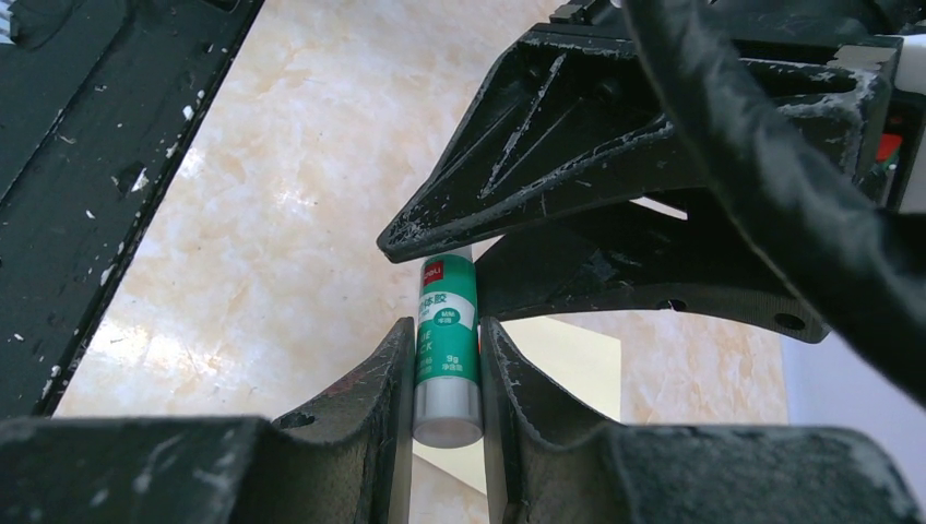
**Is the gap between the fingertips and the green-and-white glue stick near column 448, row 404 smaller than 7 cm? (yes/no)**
Yes.

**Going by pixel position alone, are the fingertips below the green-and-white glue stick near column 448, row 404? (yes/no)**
No.

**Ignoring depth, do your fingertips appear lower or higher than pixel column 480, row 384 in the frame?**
Higher.

